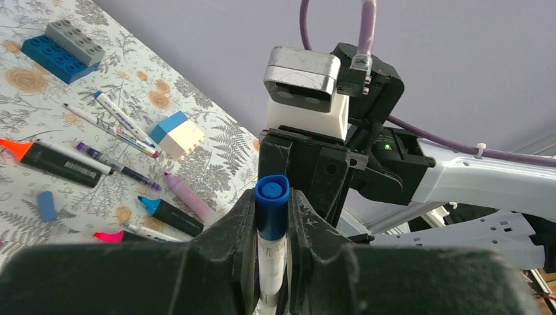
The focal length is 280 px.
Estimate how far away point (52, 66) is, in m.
0.376
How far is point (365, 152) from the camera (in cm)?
27.0
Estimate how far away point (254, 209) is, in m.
0.112
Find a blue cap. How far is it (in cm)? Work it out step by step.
Pixel: (273, 185)
Edge pixels: (272, 175), (272, 240)
Size in pixels = 240 - 175 = 65 px
True size ~ 3.0 cm
Distance from the camera = focal length * true size / size in pixels = 280 * 3.0 / 65 = 12.9 cm
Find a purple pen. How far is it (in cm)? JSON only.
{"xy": [84, 147], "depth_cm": 35.1}
